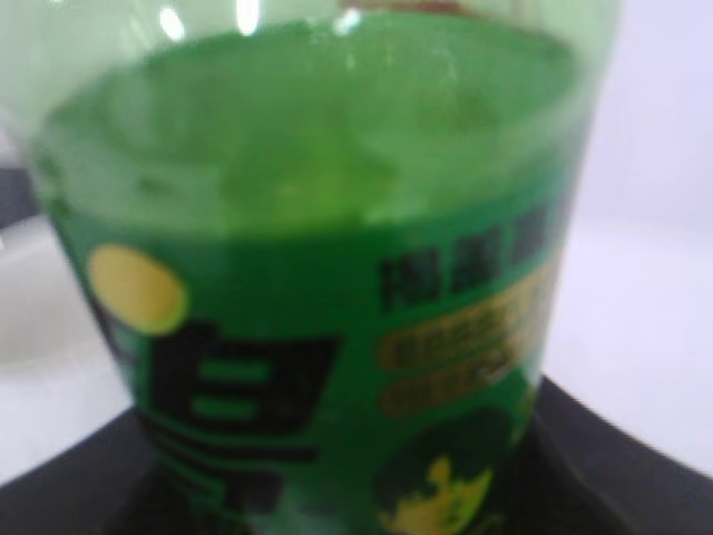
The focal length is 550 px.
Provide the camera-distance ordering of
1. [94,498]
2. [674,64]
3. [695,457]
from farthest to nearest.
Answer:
[674,64], [695,457], [94,498]

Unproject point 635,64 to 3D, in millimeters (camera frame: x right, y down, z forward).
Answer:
(142, -94, 282)

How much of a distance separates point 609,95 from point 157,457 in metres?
0.296

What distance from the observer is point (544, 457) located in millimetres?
72

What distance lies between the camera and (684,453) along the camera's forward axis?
18.4 centimetres

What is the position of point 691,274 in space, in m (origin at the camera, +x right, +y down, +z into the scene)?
(0.156, 0.013, 0.258)

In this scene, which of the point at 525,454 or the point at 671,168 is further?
the point at 671,168

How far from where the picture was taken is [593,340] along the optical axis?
0.749 feet

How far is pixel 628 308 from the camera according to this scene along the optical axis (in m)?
0.244

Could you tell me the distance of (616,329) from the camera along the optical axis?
0.233 meters

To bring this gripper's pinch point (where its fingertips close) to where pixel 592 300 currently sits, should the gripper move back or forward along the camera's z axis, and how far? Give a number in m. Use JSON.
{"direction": "forward", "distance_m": 0.129}

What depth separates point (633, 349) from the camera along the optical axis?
0.223 meters

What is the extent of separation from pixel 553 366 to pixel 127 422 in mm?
178

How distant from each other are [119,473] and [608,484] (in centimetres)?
5.8

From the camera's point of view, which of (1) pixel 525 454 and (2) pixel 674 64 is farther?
(2) pixel 674 64

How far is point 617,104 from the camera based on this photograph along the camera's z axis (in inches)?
11.64

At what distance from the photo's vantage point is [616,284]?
0.258 meters

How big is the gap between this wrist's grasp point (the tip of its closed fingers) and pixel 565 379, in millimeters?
124

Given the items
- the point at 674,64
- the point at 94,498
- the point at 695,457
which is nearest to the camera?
the point at 94,498

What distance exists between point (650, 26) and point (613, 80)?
0.030 metres

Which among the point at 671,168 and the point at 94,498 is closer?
the point at 94,498

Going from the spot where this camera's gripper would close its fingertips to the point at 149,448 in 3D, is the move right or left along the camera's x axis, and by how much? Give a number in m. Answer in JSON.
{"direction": "left", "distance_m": 0.027}

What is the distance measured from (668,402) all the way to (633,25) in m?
0.185

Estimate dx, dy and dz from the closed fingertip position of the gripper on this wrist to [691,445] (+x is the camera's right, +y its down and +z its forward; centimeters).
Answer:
(11.1, 4.0, 6.1)

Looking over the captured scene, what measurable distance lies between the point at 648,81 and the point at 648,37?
22mm

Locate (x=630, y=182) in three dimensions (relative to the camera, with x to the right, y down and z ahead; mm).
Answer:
(153, -37, 310)

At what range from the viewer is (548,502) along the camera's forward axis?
70mm
